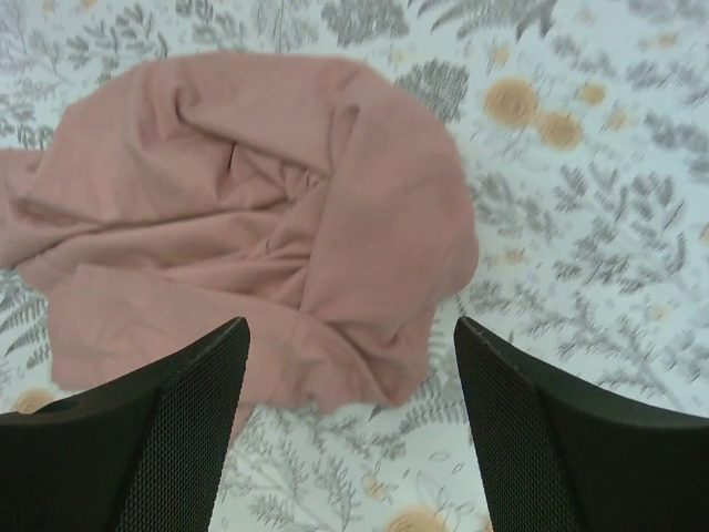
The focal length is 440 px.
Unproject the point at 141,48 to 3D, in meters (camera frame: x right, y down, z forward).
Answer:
(-0.187, -0.194, 0.376)

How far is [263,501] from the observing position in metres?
0.290

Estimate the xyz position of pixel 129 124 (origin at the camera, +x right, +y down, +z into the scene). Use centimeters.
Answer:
(-16.0, -10.4, 30.6)

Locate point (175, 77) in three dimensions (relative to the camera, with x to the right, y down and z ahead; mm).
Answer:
(-132, -143, 319)

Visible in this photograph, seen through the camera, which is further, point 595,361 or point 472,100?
point 472,100

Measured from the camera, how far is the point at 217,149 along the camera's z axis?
1.033 feet

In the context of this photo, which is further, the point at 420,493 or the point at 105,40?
the point at 105,40

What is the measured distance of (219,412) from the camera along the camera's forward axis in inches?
4.69

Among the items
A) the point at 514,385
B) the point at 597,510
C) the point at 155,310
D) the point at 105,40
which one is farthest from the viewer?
the point at 105,40

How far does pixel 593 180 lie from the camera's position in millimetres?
306

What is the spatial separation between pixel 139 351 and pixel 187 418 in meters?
0.239

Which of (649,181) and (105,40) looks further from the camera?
(105,40)

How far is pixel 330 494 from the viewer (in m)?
0.286

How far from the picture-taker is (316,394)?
0.264 m

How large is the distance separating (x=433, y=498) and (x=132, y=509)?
0.804 feet

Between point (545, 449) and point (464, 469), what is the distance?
0.224 metres

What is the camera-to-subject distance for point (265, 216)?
0.987ft

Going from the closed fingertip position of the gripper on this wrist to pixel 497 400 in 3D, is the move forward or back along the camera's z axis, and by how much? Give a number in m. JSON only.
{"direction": "back", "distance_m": 0.044}

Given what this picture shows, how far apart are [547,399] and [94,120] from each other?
0.377 metres

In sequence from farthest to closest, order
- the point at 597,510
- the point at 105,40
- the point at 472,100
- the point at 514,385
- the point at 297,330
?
1. the point at 105,40
2. the point at 472,100
3. the point at 297,330
4. the point at 514,385
5. the point at 597,510

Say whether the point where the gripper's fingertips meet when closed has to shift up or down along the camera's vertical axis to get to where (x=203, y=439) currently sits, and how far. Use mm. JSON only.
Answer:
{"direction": "down", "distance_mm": 22}

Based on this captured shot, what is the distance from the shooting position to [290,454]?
294 millimetres

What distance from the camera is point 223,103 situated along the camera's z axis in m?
0.317

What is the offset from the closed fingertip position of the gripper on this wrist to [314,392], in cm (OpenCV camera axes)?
(-2.3, 5.5, 11.5)

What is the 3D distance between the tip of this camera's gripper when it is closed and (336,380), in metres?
0.131

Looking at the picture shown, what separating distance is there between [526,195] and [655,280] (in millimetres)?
101

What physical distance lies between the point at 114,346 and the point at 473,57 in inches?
13.57
